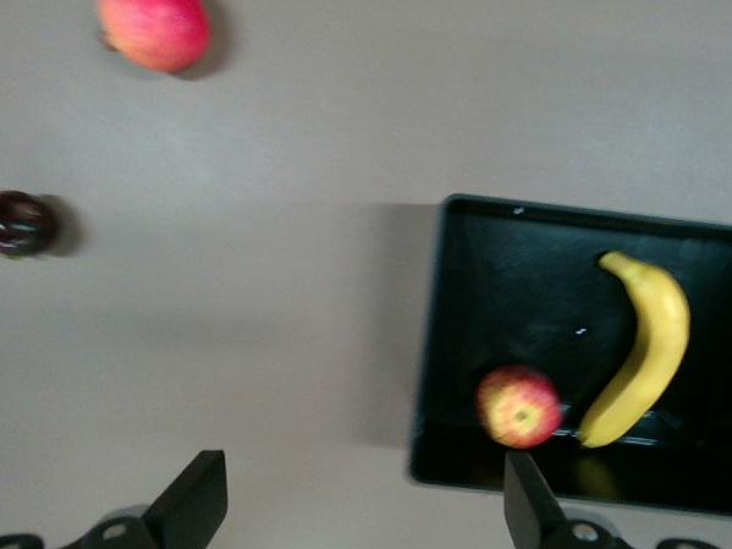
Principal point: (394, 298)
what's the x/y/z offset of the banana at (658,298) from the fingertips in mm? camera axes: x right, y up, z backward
(247, 62, -260)
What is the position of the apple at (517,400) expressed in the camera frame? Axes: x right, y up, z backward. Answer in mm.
(108, -89, -416)
